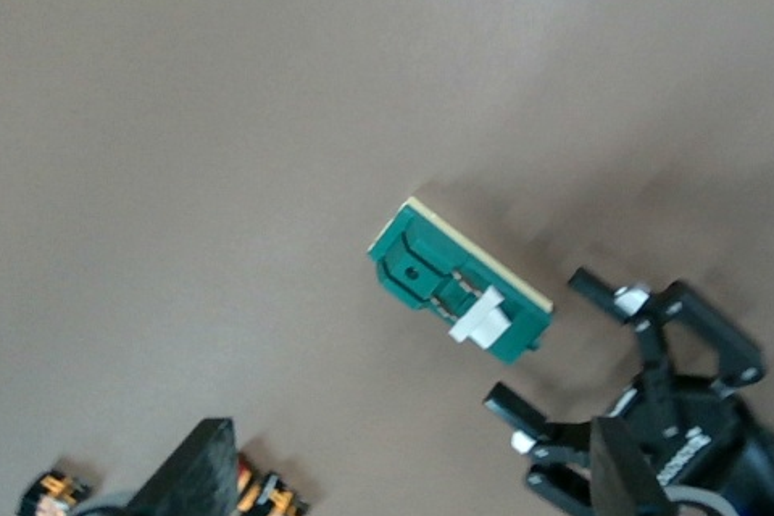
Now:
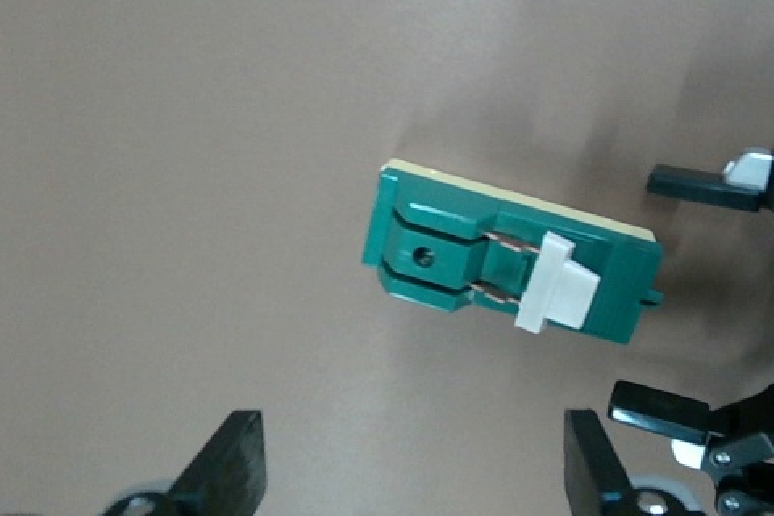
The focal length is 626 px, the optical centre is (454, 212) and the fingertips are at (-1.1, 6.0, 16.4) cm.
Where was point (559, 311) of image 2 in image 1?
[478, 334]
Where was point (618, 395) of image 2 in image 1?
[494, 392]
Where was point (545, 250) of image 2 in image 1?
[485, 297]
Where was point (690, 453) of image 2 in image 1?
[523, 443]
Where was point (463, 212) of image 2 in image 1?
[445, 254]
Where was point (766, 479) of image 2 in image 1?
[561, 474]
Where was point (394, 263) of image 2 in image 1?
[391, 268]
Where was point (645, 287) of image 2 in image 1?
[533, 338]
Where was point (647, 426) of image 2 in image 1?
[505, 416]
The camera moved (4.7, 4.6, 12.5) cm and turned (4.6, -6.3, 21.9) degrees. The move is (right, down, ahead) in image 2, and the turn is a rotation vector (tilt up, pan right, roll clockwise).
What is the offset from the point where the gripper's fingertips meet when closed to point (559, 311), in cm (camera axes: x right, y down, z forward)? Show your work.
In image 1: (478, 334)
Lens distortion: small
Corrected for the turn = (478, 334) rotated by (-4.6, 6.3, -21.9) degrees = (602, 356)
Disparity in y = 356 - 311 = 45 px
Pixels from centre = 356 - 212 = 144 px
Depth = (focal length · move down - pixels from centre · move ahead) / disparity = (626 · 4.6 - 144 · 12.5) / 45 = (2879.6 - 1800) / 45 = 1079.6 / 45 = 24.0 cm
Right of the camera = (x - centre x) · depth / focal length = (559 - 454) · 24.0 / 626 = 4.0 cm
Down from the camera = (y - centre y) · depth / focal length = (311 - 212) · 24.0 / 626 = 3.8 cm
Offset = (right, down, depth) - fingertips = (4.0, 3.8, 24.0) - (-1.1, 6.0, 16.4) = (5.1, -2.2, 7.6) cm
Between the fingers? no
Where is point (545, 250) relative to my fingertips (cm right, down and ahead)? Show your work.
In image 1: (485, 297)
Lens distortion: small
Corrected for the turn = (485, 297) rotated by (-4.6, 6.3, -21.9) degrees = (594, 318)
Disparity in y = 318 - 250 = 68 px
Pixels from centre = 318 - 212 = 106 px
Depth = (focal length · move down - pixels from centre · move ahead) / disparity = (626 · 4.6 - 106 · 12.5) / 68 = (2879.6 - 1325) / 68 = 1554.6 / 68 = 22.9 cm
Right of the camera = (x - centre x) · depth / focal length = (545 - 454) · 22.9 / 626 = 3.3 cm
Down from the camera = (y - centre y) · depth / focal length = (250 - 212) · 22.9 / 626 = 1.4 cm
Offset = (right, down, depth) - fingertips = (3.3, 1.4, 22.9) - (-1.1, 6.0, 16.4) = (4.4, -4.6, 6.5) cm
Between the fingers? no
